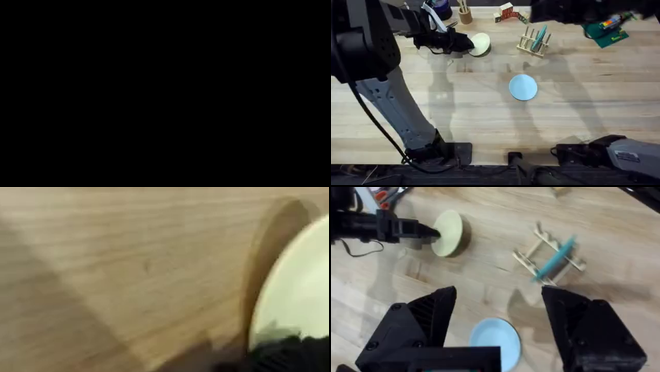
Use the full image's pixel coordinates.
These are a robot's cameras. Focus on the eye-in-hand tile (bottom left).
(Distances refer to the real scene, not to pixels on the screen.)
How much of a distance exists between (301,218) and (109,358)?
0.449 feet

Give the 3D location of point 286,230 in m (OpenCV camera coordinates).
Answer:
(0.057, -0.023, 0.199)

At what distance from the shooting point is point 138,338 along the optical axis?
136mm

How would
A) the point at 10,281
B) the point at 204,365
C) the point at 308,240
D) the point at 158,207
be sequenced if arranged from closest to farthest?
the point at 10,281 → the point at 158,207 → the point at 204,365 → the point at 308,240

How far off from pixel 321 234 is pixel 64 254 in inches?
4.86

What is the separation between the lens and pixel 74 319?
0.117 meters

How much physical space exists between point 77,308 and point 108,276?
0.013m

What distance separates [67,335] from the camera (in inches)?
4.55

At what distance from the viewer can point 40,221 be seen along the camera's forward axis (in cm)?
10.8

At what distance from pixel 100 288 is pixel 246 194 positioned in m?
0.083

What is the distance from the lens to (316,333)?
0.200 m

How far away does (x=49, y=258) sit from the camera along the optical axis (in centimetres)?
11.0

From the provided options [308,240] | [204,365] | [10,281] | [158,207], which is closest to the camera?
[10,281]

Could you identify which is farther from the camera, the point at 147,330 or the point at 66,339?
the point at 147,330

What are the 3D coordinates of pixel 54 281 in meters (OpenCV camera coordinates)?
(-0.028, 0.001, 0.111)

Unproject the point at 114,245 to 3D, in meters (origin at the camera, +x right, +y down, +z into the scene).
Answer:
(-0.014, -0.009, 0.125)

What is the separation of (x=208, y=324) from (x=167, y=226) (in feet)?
0.145

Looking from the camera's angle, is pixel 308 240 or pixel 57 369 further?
pixel 308 240

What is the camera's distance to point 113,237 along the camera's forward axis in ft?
0.410

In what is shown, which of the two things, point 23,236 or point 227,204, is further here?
point 227,204

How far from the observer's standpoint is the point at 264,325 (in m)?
0.189

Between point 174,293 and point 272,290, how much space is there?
0.207 ft

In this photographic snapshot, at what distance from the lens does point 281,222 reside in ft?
0.647
